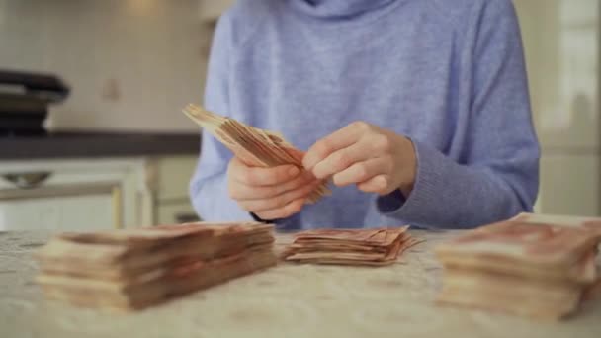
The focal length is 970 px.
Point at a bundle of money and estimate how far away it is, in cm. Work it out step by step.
Position in the image: (149, 262)
Edges: (37, 278), (272, 246)
Apparent size = √((272 − 37)² + (278 − 246)²) = 237 px
Actual size ≈ 15.5 cm
Depth = focal length × actual size / apparent size = 970 × 15.5 / 237 = 63.4 cm
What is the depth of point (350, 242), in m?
0.729
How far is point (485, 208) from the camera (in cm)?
90.7
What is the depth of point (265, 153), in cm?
82.8
